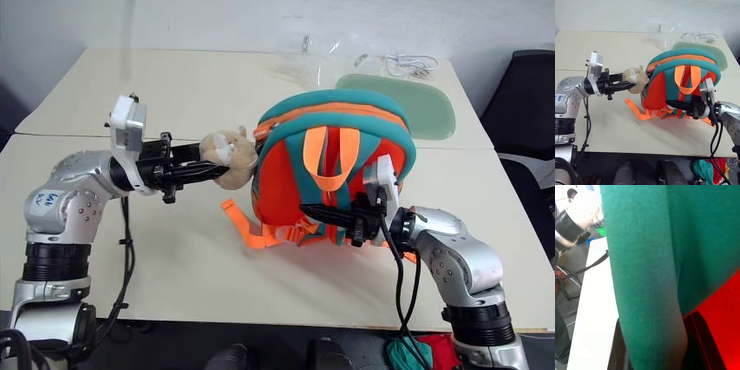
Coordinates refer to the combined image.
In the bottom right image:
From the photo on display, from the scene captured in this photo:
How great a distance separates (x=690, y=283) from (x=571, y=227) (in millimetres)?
271

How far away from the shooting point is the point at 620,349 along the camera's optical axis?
0.060m

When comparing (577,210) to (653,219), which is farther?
(577,210)

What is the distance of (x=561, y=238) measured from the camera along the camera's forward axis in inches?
10.57

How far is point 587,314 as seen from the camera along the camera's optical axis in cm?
36.0

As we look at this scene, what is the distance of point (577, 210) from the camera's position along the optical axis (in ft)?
0.847

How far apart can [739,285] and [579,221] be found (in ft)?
0.871

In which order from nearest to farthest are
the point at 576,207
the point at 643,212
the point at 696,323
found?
the point at 643,212 → the point at 696,323 → the point at 576,207

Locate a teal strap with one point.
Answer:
(645, 301)

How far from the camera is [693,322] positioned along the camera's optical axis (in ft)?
0.217

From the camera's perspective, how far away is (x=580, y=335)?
1.057 feet

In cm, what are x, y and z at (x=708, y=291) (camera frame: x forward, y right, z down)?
(6.7, 2.7, 0.6)

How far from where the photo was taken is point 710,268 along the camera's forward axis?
62 millimetres

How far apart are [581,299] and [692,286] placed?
0.392 meters

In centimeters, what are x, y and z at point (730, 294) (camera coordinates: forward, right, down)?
(10.2, 5.5, 1.1)

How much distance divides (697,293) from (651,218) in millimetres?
37

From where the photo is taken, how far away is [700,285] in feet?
0.208

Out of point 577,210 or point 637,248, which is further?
point 577,210
